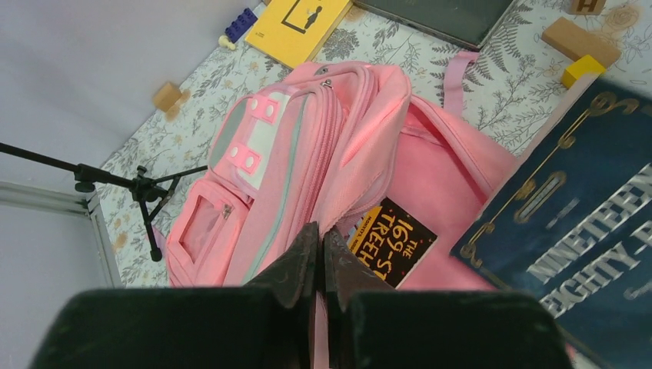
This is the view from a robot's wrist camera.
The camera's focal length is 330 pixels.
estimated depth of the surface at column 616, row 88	16 centimeters.
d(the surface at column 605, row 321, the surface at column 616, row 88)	14 centimeters.
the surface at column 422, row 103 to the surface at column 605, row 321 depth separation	14 centimeters.
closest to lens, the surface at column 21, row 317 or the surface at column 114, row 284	The surface at column 21, row 317.
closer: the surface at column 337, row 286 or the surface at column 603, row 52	The surface at column 337, row 286.
